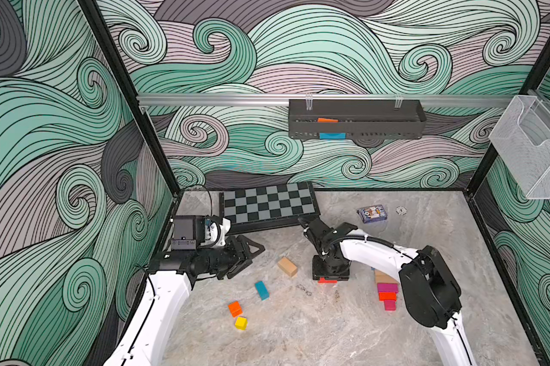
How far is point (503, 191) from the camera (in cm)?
109.1
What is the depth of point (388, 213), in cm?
116.4
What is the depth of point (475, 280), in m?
0.988
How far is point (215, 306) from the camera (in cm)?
92.5
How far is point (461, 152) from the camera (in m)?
1.157
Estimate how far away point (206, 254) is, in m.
0.666
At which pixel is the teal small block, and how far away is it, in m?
(263, 293), 0.940 m
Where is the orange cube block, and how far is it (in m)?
(235, 308), 0.896 m
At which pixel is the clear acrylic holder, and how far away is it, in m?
(535, 146), 0.795 m
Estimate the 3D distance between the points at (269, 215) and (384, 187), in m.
0.492
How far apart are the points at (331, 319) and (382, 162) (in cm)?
61.8
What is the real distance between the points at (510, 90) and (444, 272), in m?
0.731
